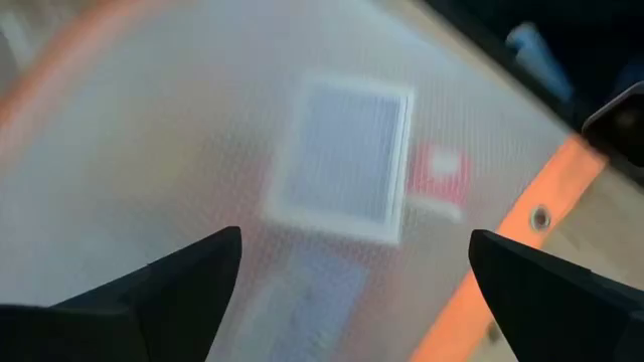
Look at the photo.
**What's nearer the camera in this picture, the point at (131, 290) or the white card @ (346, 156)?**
the point at (131, 290)

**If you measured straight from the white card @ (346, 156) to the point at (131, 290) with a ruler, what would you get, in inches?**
7.1 inches

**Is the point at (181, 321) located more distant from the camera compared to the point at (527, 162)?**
no

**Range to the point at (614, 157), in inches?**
8.4 inches

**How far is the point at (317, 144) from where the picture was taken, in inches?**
9.2 inches

